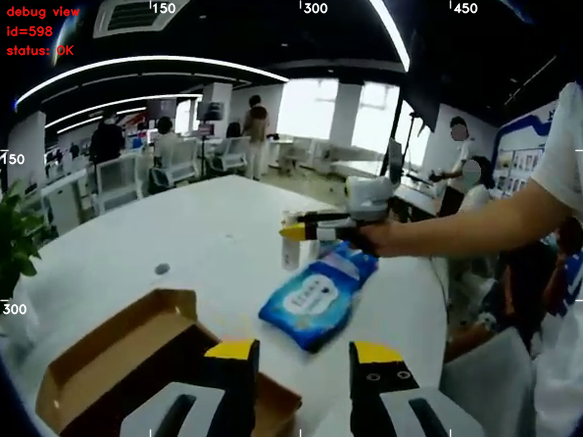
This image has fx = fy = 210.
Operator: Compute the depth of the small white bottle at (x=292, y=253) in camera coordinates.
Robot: 15.4 inches
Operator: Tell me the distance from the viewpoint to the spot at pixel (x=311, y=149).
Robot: 184.2 inches
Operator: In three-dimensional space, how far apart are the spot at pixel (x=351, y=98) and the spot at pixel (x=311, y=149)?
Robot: 63.9 inches
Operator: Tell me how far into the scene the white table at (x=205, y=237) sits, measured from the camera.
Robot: 21.9 inches
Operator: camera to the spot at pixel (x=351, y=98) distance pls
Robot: 162.0 inches
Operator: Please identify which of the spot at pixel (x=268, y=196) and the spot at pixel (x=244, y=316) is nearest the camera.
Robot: the spot at pixel (x=244, y=316)
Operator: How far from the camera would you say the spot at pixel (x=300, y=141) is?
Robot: 183.1 inches
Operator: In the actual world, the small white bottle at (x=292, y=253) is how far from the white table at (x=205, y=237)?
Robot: 11.8 inches
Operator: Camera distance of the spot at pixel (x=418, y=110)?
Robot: 27.4 inches
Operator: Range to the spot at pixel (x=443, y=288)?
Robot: 17.3 inches
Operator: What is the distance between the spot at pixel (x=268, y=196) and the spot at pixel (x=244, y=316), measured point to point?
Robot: 25.2 inches
